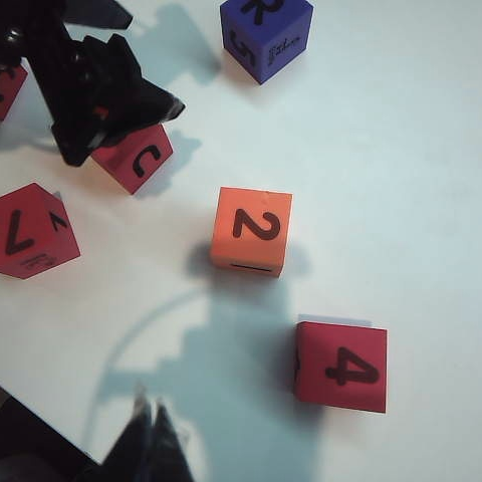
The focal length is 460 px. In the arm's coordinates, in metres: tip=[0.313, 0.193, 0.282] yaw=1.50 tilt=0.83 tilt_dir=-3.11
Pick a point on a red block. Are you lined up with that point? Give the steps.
Red block: pixel (26, 236)
Spot straight below the gripper: (223, 383)
Offset right in the image ≈ -0.138 m
Offset up in the image ≈ 0.098 m
Image right, in the arm's axes = (cos(yaw), sin(yaw)) = (cos(1.50), sin(1.50)) = (0.071, 0.997)
Image up, in the arm's axes = (-sin(yaw), cos(yaw)) = (-0.997, 0.071)
Move = offset right × image right + offset up × image up = -0.138 × (0.071, 0.997) + 0.098 × (-0.997, 0.071) = (-0.108, -0.131) m
New position = tip + move = (0.313, 0.193) + (-0.108, -0.131) = (0.205, 0.062) m
Length of the move = √((-0.108)² + (-0.131)²) = 0.170 m
Lined up (within 0.02 m)? 0.170 ≥ 0.02, so no
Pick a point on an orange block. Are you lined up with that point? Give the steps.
Orange block: pixel (252, 218)
Spot straight below the gripper: (223, 383)
Offset right in the image ≈ 0.022 m
Offset up in the image ≈ 0.109 m
Image right, in the arm's axes = (cos(yaw), sin(yaw)) = (cos(1.50), sin(1.50)) = (0.071, 0.997)
Image up, in the arm's axes = (-sin(yaw), cos(yaw)) = (-0.997, 0.071)
Move = offset right × image right + offset up × image up = 0.022 × (0.071, 0.997) + 0.109 × (-0.997, 0.071) = (-0.107, 0.030) m
New position = tip + move = (0.313, 0.193) + (-0.107, 0.030) = (0.206, 0.223) m
Length of the move = √((-0.107)² + 0.030²) = 0.111 m
Lined up (within 0.02 m)? 0.111 ≥ 0.02, so no
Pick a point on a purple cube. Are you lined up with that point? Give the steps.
Purple cube: pixel (265, 34)
Spot straight below the gripper: (223, 383)
Offset right in the image ≈ 0.034 m
Offset up in the image ≈ 0.250 m
Image right, in the arm's axes = (cos(yaw), sin(yaw)) = (cos(1.50), sin(1.50)) = (0.071, 0.997)
Image up, in the arm's axes = (-sin(yaw), cos(yaw)) = (-0.997, 0.071)
Move = offset right × image right + offset up × image up = 0.034 × (0.071, 0.997) + 0.250 × (-0.997, 0.071) = (-0.247, 0.052) m
New position = tip + move = (0.313, 0.193) + (-0.247, 0.052) = (0.066, 0.245) m
Length of the move = √((-0.247)² + 0.052²) = 0.252 m
Lined up (within 0.02 m)? 0.252 ≥ 0.02, so no
